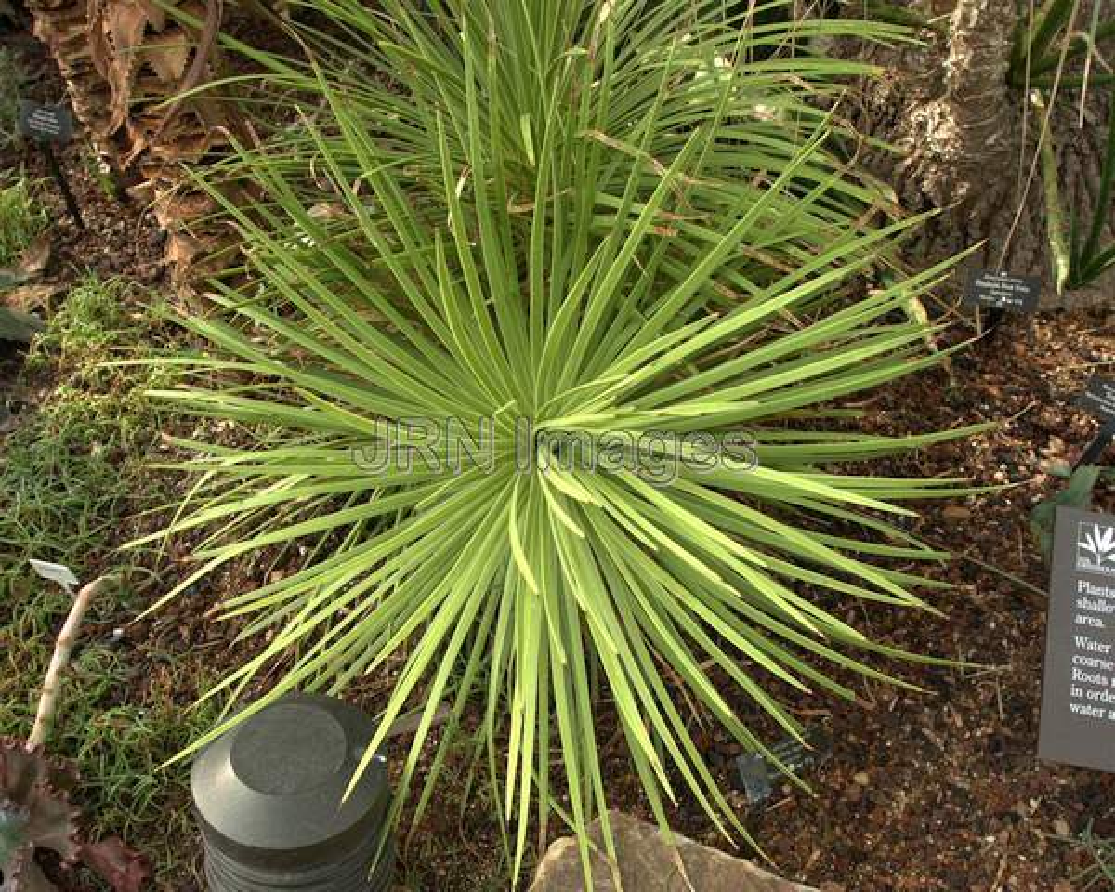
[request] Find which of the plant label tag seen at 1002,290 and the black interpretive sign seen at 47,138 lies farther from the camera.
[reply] The black interpretive sign.
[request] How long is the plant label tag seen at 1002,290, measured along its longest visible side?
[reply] About 0.08 metres.
